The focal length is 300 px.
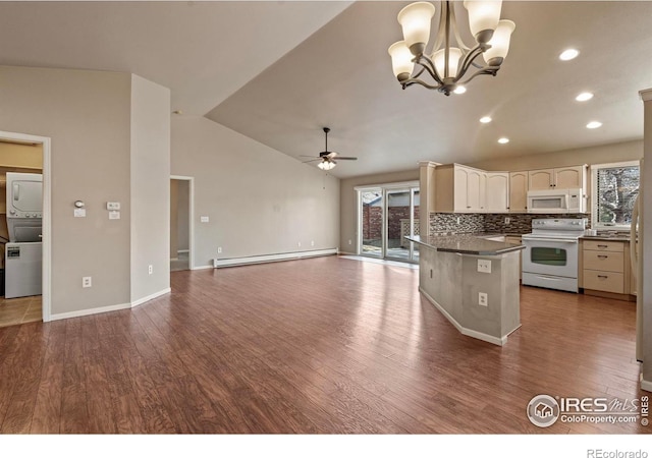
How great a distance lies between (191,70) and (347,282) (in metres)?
4.11

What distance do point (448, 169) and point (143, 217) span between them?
15.4ft

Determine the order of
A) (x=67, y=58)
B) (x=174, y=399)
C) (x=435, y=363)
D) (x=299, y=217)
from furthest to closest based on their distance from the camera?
(x=299, y=217)
(x=67, y=58)
(x=435, y=363)
(x=174, y=399)

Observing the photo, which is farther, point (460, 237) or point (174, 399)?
point (460, 237)

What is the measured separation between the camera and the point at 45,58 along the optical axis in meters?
3.16

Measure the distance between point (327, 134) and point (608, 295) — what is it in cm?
539

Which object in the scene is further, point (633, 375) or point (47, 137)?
point (47, 137)

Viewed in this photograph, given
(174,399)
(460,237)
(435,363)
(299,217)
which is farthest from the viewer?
(299,217)

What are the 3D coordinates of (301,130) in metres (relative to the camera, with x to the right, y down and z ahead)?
(-0.53, -2.08, 6.29)

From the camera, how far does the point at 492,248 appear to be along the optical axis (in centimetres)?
283

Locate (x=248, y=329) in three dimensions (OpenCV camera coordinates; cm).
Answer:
(-83, 107, 318)

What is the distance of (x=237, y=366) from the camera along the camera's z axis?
2.37 metres

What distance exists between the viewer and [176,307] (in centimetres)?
390

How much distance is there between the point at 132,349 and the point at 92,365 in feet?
1.06

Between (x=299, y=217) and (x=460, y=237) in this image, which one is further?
(x=299, y=217)

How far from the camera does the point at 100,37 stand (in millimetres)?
2996

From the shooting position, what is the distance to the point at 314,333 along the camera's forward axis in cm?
305

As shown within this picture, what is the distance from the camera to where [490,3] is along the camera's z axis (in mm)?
1774

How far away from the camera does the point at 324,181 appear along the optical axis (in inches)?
357

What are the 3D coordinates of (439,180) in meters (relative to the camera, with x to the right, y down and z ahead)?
(1.92, -0.82, 5.05)

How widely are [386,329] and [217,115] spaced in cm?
560

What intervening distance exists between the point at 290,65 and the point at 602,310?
17.1 ft

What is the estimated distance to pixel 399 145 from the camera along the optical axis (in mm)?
6238
